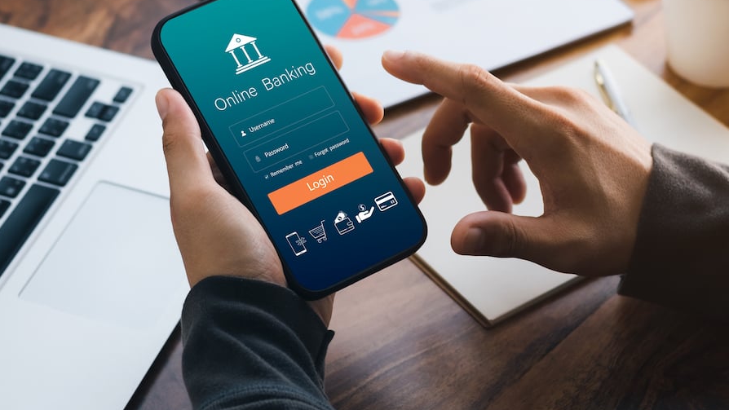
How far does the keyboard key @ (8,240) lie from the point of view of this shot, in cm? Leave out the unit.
70.6
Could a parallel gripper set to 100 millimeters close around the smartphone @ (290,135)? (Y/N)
Y
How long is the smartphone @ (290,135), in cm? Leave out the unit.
15.6
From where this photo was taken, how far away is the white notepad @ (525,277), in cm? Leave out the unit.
70.0
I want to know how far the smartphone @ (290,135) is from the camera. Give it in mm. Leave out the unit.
675
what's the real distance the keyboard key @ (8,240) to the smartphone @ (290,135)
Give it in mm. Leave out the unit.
160
